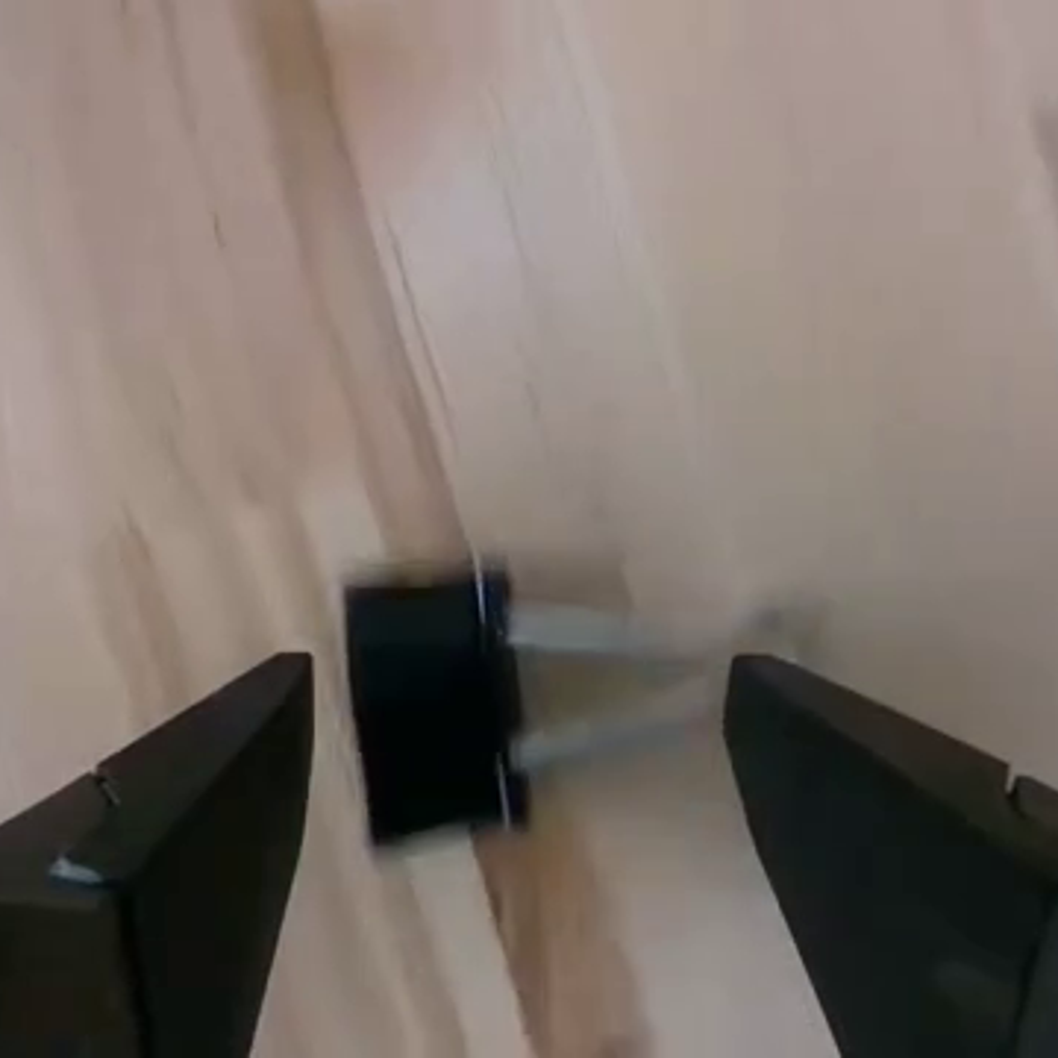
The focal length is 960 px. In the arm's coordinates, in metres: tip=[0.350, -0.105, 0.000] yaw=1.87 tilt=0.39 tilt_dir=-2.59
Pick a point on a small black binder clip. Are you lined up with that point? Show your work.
Small black binder clip: at (427, 706)
Spot straight below the gripper: (545, 684)
Error right in the image ≈ -0.015 m
Error up in the image ≈ -0.003 m
Image right, in the arm's axes = (cos(yaw), sin(yaw)) = (cos(1.87), sin(1.87)) = (-0.295, 0.956)
Image up, in the arm's axes = (-sin(yaw), cos(yaw)) = (-0.956, -0.295)
Move = error right · image right + error up · image up = -0.015 · (-0.295, 0.956) + (-0.003) · (-0.956, -0.295) = (0.007, -0.013) m
New position = tip + move = (0.350, -0.105) + (0.007, -0.013) = (0.357, -0.118) m
Distance to move = √(0.007² + (-0.013)²) = 0.015 m
Lined up (within 0.02 m)? 0.015 < 0.02, so yes
